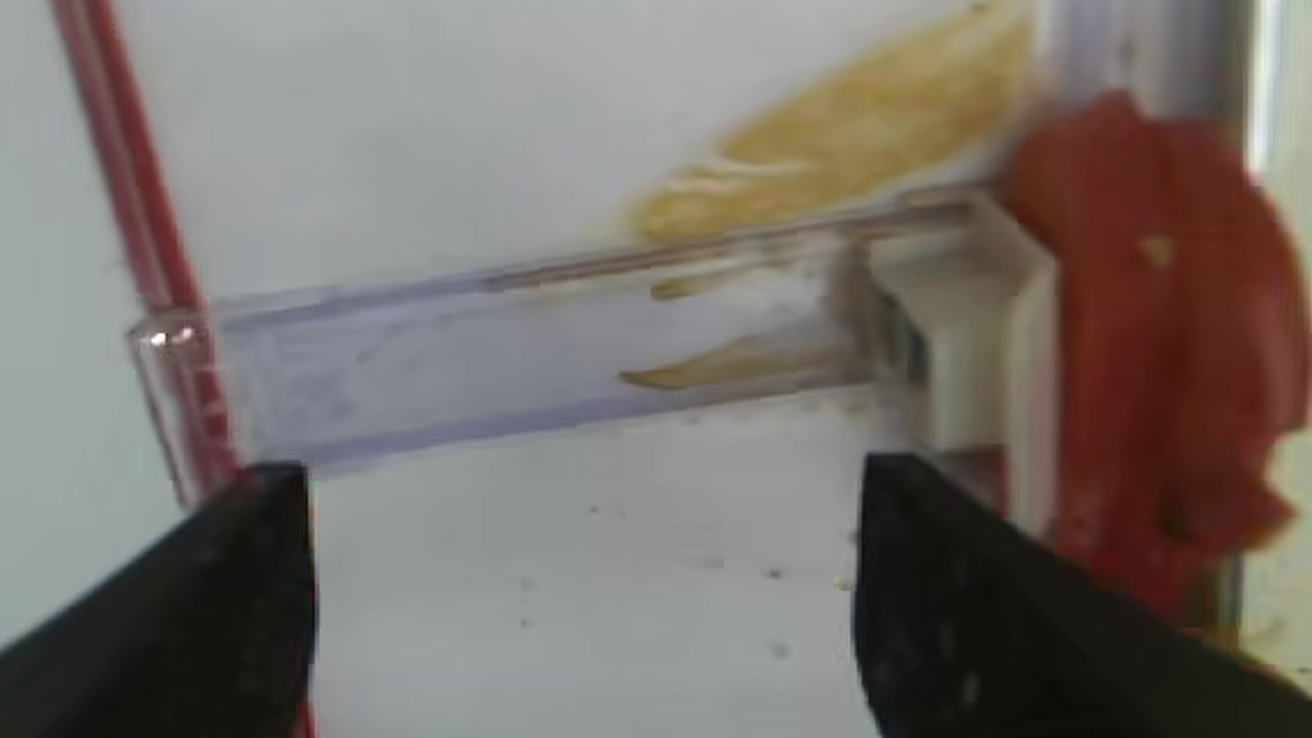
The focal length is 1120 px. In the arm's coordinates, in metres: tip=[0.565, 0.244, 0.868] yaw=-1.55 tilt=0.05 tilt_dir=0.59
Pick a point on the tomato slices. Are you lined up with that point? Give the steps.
Tomato slices: pixel (1140, 359)
Going straight down, the gripper lands at: (592, 267)
Gap right in the image ≈ 0.075 m
Gap up in the image ≈ 0.004 m
Image right, in the arm's axes = (cos(yaw), sin(yaw)) = (cos(-1.55), sin(-1.55)) = (0.021, -1.000)
Image up, in the arm's axes = (-sin(yaw), cos(yaw)) = (1.000, 0.021)
Move = gap right × image right + gap up × image up = 0.075 × (0.021, -1.000) + 0.004 × (1.000, 0.021) = (0.006, -0.075) m
New position = tip + move = (0.565, 0.244) + (0.006, -0.075) = (0.571, 0.169) m
Length of the move = √(0.006² + (-0.075)²) = 0.075 m
Lined up (within 0.02 m)? 0.075 ≥ 0.02, so no
